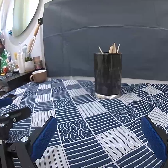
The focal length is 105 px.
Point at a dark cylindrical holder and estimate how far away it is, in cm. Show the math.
Position in the image: (108, 75)
Opposite edges: (107, 99), (108, 53)
Apparent size = sqrt((108 - 107)**2 + (99 - 53)**2) = 46 px
True size ~ 16.3 cm
Depth = focal length * true size / apparent size = 105 * 16.3 / 46 = 37.2 cm
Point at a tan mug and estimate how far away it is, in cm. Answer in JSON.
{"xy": [39, 76], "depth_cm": 57.0}
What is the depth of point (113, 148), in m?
0.178
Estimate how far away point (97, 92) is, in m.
0.404
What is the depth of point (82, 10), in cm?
52.2
